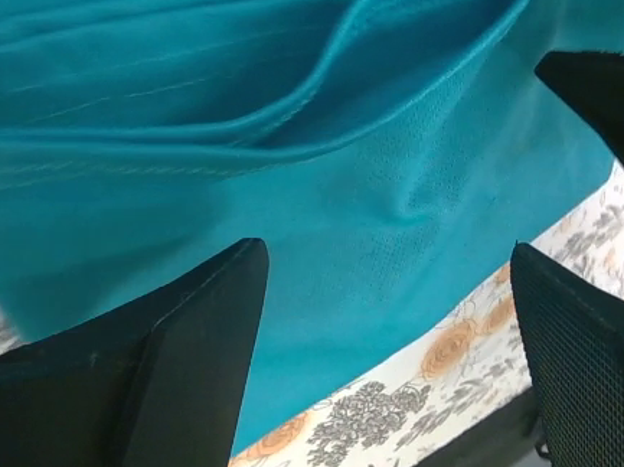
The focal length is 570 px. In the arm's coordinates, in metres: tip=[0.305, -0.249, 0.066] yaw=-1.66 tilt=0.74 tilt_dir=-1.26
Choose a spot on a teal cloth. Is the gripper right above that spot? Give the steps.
Teal cloth: pixel (216, 39)
Spot straight below the gripper: (322, 203)
Offset right in the picture: about -0.022 m
Offset up in the picture: about 0.053 m
Picture right, in the arm's axes = (cos(yaw), sin(yaw)) = (cos(-1.66), sin(-1.66)) = (-0.089, -0.996)
Picture up, in the arm's axes = (-sin(yaw), cos(yaw)) = (0.996, -0.089)
Move = offset right * picture right + offset up * picture up = -0.022 * (-0.089, -0.996) + 0.053 * (0.996, -0.089) = (0.055, 0.017) m
Target = tip + move = (0.305, -0.249) + (0.055, 0.017) = (0.360, -0.232) m
Distance to move = sqrt(0.055^2 + 0.017^2) = 0.058 m
Lined up (within 0.02 m)? 0.058 >= 0.02, so no
